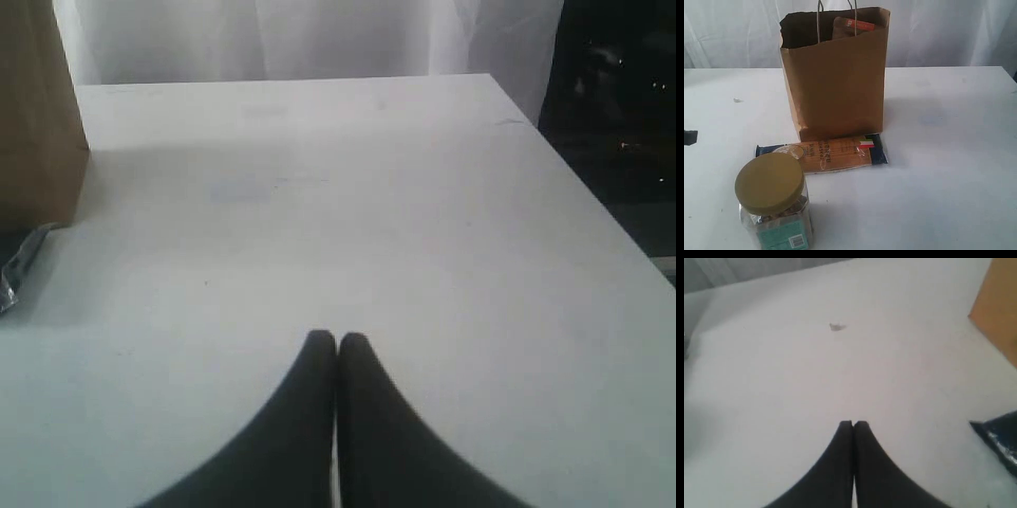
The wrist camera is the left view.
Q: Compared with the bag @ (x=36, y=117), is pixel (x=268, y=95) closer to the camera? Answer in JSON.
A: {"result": false}
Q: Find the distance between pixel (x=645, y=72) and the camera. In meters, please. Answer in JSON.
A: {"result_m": 2.095}
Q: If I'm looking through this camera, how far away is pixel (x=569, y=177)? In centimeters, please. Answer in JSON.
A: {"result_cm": 49.1}
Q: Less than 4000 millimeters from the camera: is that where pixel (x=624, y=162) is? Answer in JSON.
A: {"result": true}
